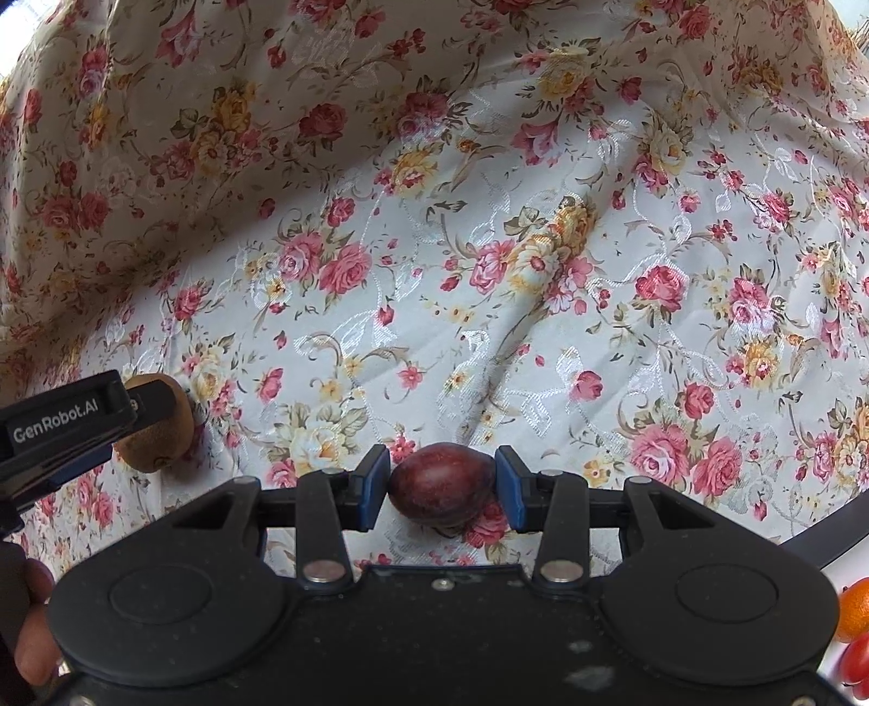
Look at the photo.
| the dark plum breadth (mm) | 34 |
